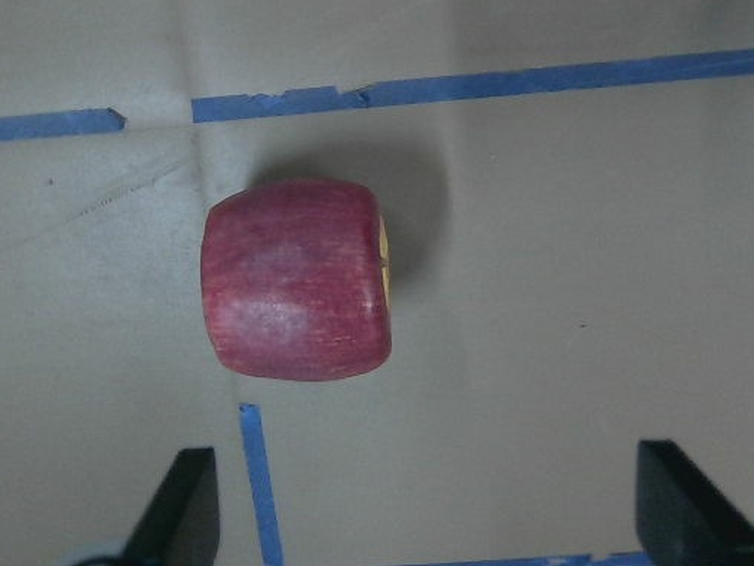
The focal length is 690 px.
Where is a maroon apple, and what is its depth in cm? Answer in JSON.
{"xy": [294, 259], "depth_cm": 23.1}
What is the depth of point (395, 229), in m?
0.29
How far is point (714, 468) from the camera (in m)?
0.32
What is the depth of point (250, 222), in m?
0.24
